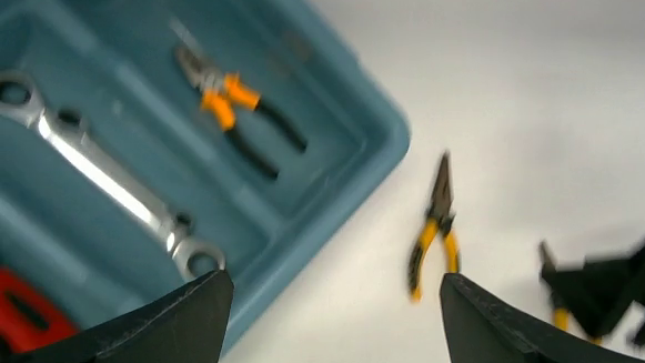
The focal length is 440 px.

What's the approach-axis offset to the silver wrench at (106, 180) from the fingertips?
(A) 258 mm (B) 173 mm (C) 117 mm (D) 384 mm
B
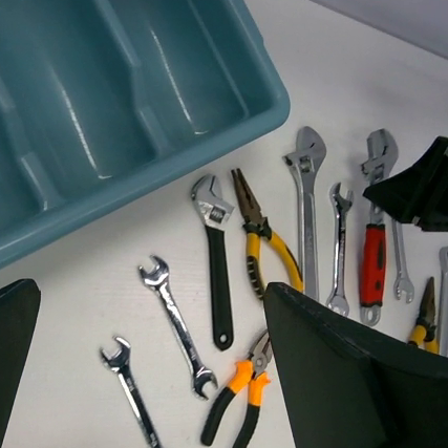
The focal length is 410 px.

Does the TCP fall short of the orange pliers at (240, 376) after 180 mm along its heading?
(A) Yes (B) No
B
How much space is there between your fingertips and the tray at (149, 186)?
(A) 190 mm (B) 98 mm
A
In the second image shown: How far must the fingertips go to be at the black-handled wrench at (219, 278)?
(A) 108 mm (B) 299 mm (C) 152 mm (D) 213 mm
B
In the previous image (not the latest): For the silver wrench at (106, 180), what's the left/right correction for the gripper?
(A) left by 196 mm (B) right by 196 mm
A
